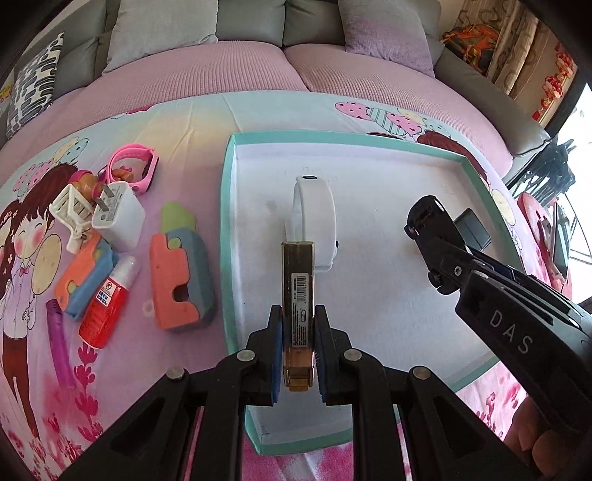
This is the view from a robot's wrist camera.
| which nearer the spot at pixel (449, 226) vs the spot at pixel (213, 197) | the spot at pixel (449, 226) |
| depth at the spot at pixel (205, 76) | 31.0 cm |
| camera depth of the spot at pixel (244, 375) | 7.0 cm |
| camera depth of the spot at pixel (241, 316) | 13.8 cm |
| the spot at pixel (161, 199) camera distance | 17.2 cm |
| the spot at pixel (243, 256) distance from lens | 15.7 cm |
